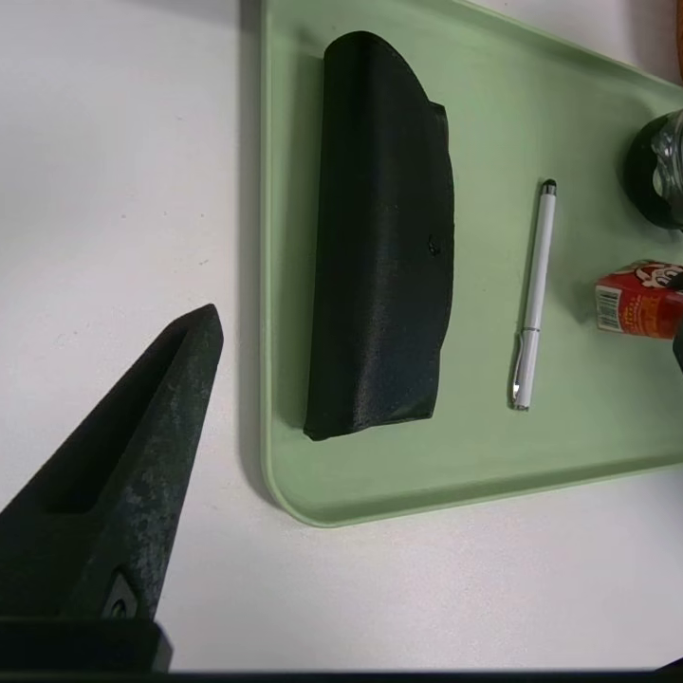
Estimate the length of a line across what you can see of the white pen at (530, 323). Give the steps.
Actual span ≈ 13.8 cm
Opposite edges: (519, 410), (549, 179)
Span in pixels = √((549 - 519)² + (410 - 179)²) = 233 px
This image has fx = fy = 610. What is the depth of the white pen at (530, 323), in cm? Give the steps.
Depth = focal length × actual span / span in pixels = 610 × 13.8 / 233 = 36.1 cm
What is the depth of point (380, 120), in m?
0.263
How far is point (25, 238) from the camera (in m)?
0.226
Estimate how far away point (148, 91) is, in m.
0.251
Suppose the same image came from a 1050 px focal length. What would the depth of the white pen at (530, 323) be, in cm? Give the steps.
Depth = focal length × actual span / span in pixels = 1050 × 13.8 / 233 = 62.2 cm
